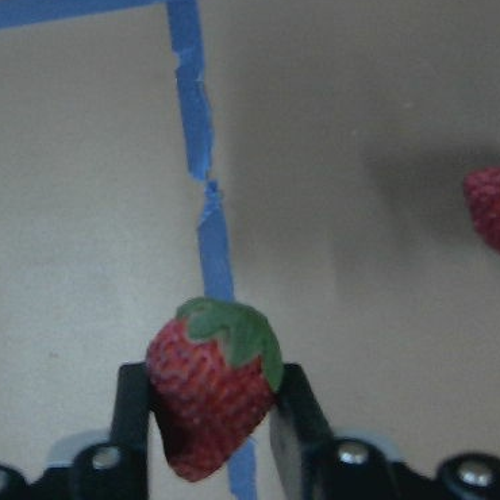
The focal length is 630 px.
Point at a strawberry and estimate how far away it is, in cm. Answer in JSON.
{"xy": [212, 361], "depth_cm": 13.7}
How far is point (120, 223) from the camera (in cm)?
20.8
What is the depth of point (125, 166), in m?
0.205
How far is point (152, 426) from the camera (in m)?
0.210
